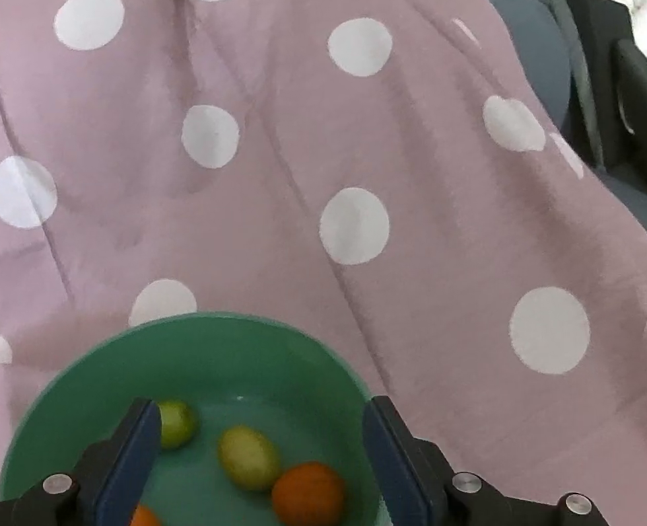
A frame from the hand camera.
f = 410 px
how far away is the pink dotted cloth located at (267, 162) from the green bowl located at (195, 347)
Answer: 0.217 m
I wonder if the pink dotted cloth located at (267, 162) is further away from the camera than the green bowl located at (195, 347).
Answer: yes
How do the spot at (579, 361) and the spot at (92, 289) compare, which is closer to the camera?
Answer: the spot at (579, 361)
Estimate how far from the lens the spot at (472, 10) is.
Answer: 0.446 m
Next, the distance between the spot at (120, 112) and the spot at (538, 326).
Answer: 0.405 m
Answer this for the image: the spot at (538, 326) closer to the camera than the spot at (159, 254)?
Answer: yes
